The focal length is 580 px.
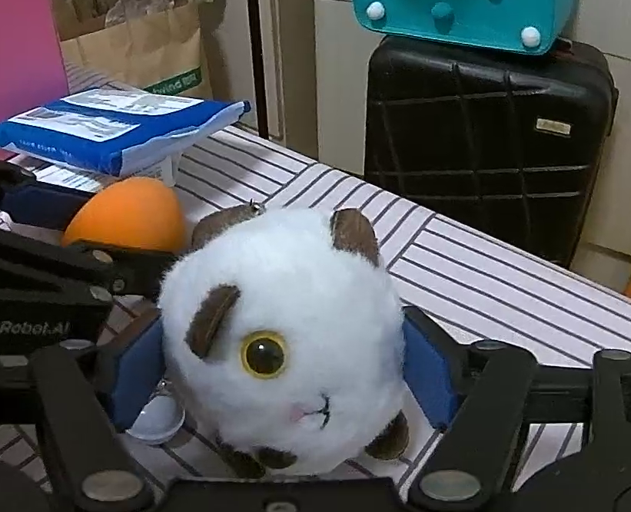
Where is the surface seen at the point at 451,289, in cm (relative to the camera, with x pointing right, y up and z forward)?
(5.4, -1.4, 22.2)

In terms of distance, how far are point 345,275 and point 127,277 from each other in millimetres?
81

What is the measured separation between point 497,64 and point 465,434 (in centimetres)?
70.8

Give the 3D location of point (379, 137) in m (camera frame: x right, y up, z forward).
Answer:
(0.094, 0.171, 0.819)

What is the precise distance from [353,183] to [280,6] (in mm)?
956

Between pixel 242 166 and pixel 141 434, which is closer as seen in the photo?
pixel 141 434

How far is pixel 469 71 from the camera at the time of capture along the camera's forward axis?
70.0 centimetres

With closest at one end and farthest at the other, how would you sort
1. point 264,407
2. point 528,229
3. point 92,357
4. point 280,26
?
point 92,357, point 264,407, point 528,229, point 280,26

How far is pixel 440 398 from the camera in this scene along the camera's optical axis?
0.111 meters

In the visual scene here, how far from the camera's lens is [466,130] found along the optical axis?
0.742m

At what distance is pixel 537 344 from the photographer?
0.653ft

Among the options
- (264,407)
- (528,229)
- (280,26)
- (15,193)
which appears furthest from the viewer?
(280,26)

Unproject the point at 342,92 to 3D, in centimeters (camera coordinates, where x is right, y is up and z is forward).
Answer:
(5.4, 31.3, 107.0)

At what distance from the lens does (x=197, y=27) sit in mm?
1148

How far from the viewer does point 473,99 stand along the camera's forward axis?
2.335ft

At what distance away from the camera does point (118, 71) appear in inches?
41.41

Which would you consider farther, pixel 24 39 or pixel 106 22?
pixel 106 22

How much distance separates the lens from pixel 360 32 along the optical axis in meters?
0.971

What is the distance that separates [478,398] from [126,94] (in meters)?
0.259

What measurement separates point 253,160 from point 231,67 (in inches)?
44.12

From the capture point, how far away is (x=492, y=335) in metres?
0.204

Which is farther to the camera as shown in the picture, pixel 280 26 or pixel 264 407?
pixel 280 26

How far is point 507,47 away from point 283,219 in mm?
644
